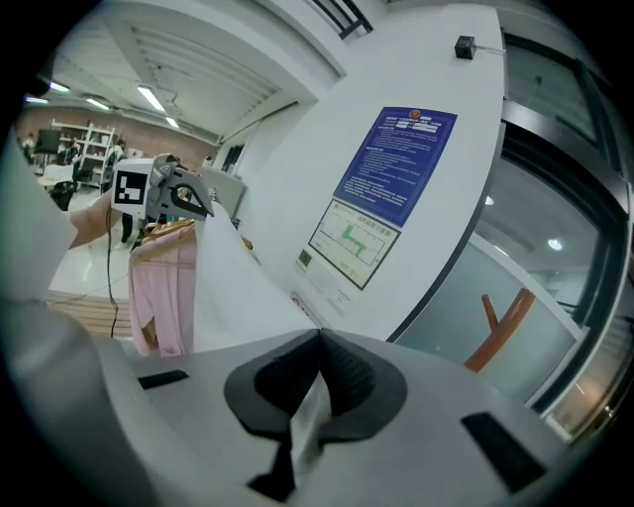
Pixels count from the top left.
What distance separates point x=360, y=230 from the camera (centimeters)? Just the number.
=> 47.7
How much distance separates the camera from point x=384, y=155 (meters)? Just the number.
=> 0.437
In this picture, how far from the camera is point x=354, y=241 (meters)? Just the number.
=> 0.487
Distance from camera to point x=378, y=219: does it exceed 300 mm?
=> Yep
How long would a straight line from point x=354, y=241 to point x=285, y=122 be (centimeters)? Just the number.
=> 126.9
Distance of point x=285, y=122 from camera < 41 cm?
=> Nope
